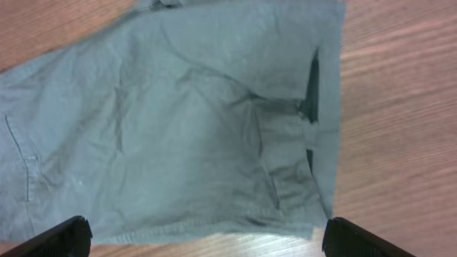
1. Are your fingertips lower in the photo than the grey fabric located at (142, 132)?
Yes.
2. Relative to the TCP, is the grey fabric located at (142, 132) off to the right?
no
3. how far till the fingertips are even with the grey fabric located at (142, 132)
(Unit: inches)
9.2 inches forward.
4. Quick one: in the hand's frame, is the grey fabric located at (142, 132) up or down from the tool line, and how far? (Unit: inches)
2.4 inches down.
